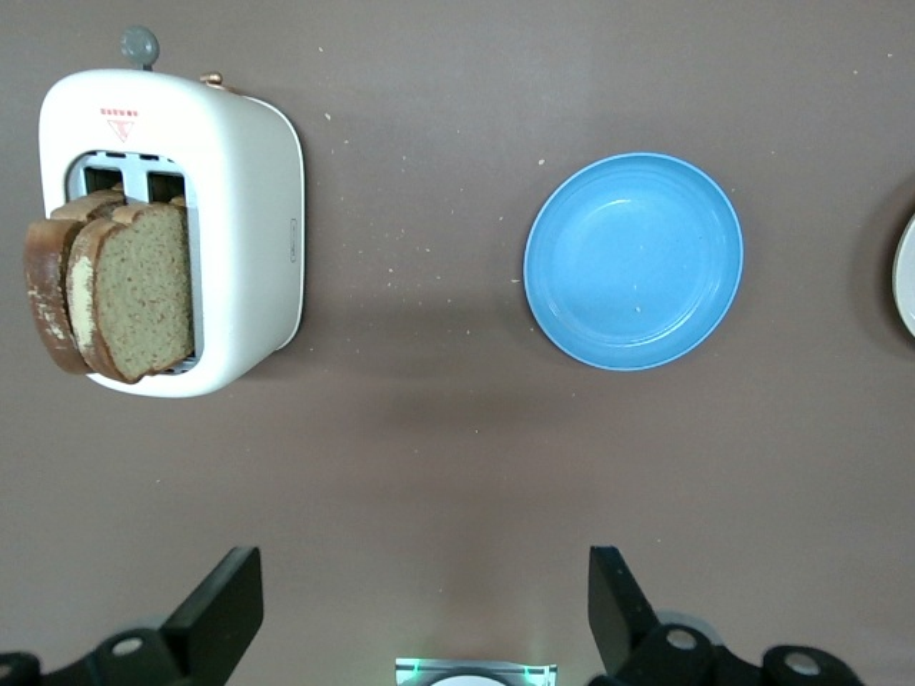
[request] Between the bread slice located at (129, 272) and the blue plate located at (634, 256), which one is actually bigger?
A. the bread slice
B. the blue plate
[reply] B. the blue plate
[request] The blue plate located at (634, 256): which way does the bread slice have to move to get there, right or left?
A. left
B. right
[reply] B. right
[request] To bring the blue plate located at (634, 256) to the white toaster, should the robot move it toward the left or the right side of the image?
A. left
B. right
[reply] A. left
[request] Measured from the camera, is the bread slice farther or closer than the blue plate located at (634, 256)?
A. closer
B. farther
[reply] A. closer
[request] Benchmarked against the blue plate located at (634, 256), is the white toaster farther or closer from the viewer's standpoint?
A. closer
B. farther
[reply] A. closer
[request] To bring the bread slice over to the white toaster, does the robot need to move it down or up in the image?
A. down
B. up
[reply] B. up
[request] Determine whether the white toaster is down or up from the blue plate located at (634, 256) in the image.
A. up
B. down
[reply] A. up
